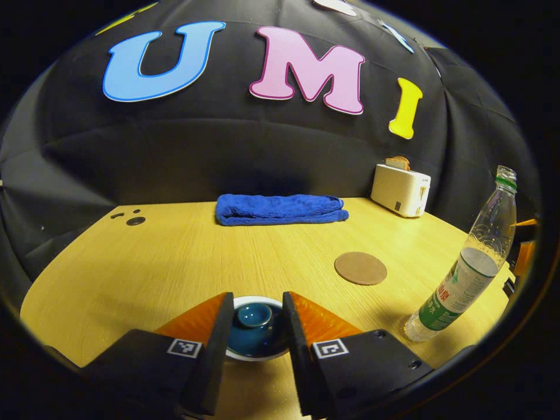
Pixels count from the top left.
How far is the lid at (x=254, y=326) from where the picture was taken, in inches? 4.3 in
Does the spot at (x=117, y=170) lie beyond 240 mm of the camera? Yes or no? yes
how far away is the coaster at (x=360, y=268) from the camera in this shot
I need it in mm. 291 mm
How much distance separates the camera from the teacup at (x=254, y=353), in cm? 9.4 cm
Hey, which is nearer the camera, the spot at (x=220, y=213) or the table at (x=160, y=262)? the table at (x=160, y=262)
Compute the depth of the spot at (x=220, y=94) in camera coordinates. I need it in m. 0.370 m
